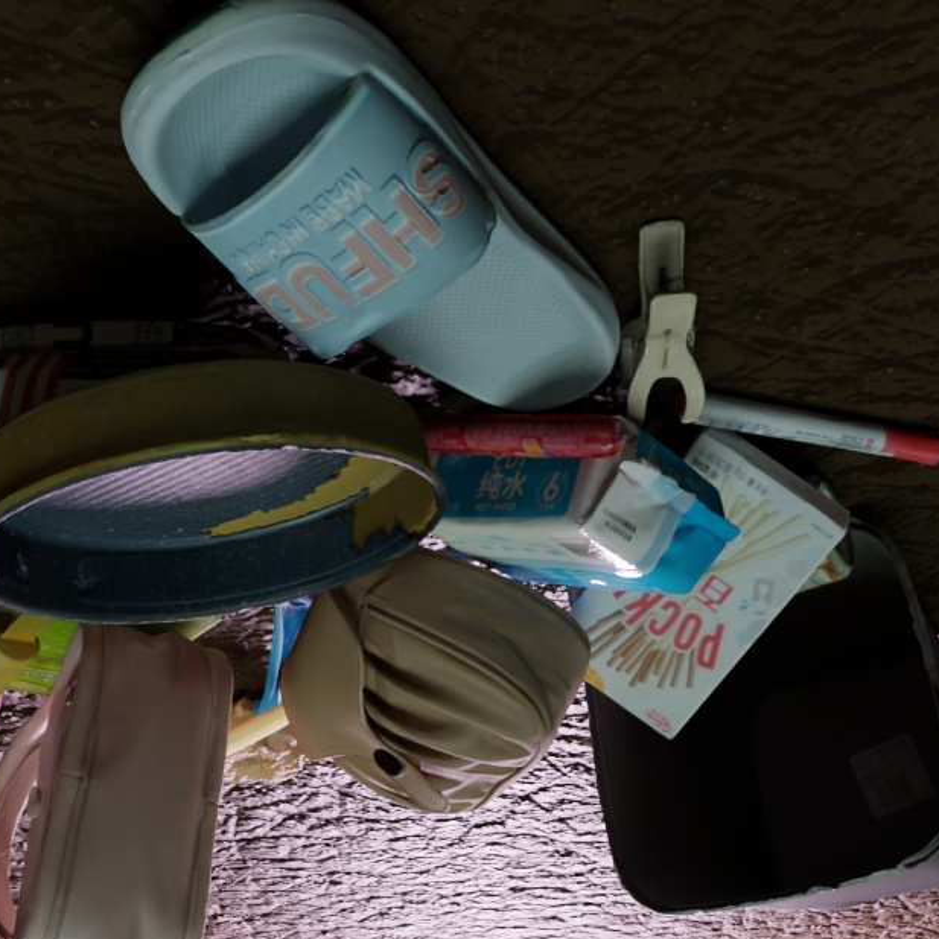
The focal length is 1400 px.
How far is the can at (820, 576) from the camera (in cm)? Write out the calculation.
Edges: (569, 605), (833, 489)
Actual size ~ 15.5 cm
Apparent size = sqrt((833 - 569)**2 + (605 - 489)**2) = 288 px
Distance from the camera = focal length * actual size / apparent size = 1400 * 15.5 / 288 = 75.3 cm
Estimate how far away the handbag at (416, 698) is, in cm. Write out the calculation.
Edges: (306, 615), (554, 740)
Actual size ~ 14.8 cm
Apparent size = sqrt((554 - 306)**2 + (740 - 615)**2) = 278 px
Distance from the camera = focal length * actual size / apparent size = 1400 * 14.8 / 278 = 74.5 cm
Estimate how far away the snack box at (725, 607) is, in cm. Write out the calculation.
Edges: (788, 469), (610, 700)
Actual size ~ 14.8 cm
Apparent size = sqrt((788 - 610)**2 + (700 - 469)**2) = 292 px
Distance from the camera = focal length * actual size / apparent size = 1400 * 14.8 / 292 = 71.0 cm
